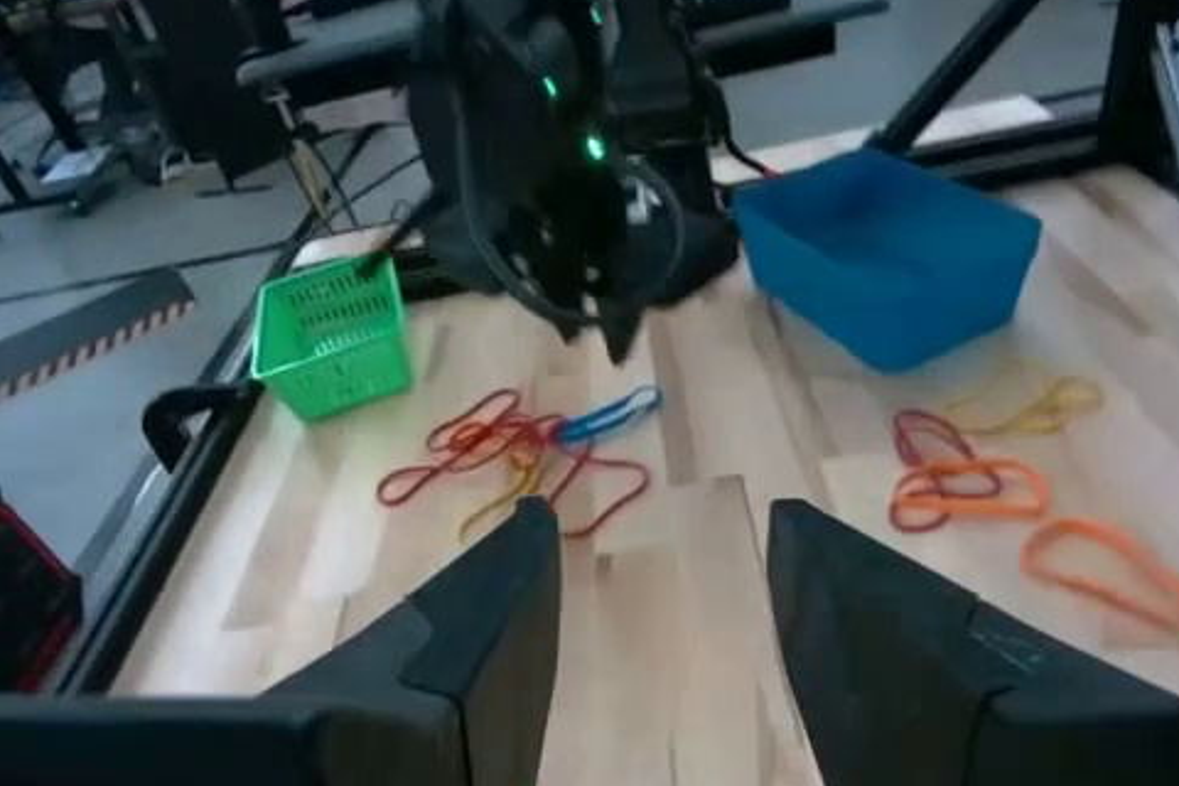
[request] Which half of the photo could you skip when looking for the blue basket at <890, 251>, left or right?
[reply] left
[request] Would the centre of the photo get closer to the green basket at <332, 362> if the green basket at <332, 362> were nudged slightly rightward?
[reply] yes
